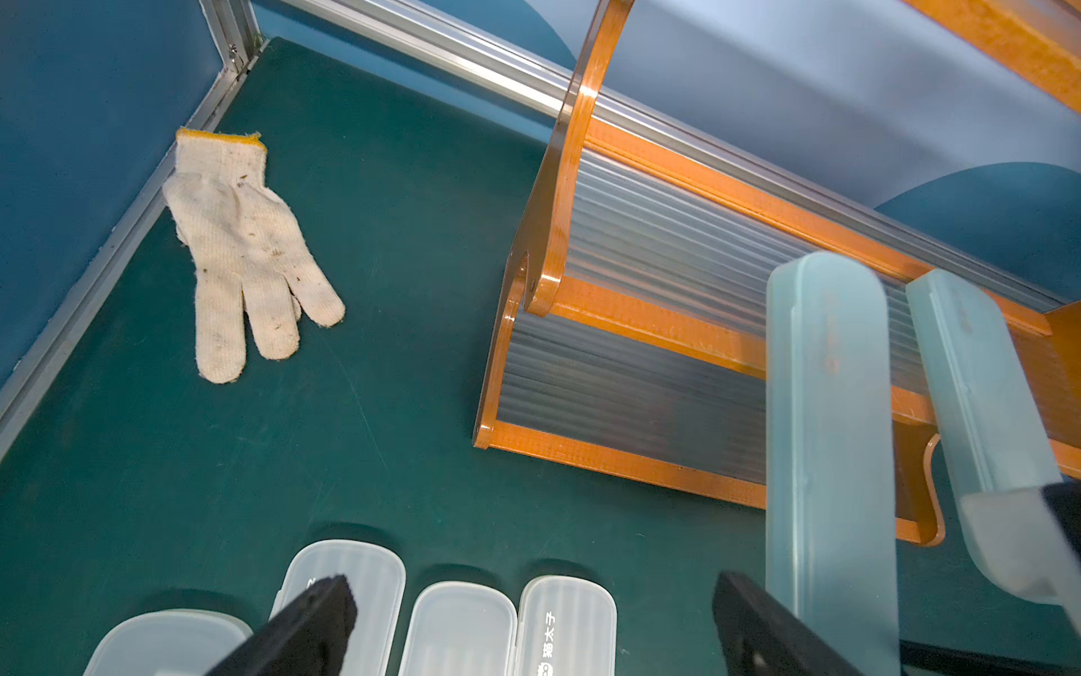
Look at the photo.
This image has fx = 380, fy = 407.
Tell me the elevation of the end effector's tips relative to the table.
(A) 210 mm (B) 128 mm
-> A
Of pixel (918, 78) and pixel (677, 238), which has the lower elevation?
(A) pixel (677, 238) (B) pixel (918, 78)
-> A
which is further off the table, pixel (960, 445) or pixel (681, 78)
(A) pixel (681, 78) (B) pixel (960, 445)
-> B
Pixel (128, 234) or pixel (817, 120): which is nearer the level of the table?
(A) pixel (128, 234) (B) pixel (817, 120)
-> A
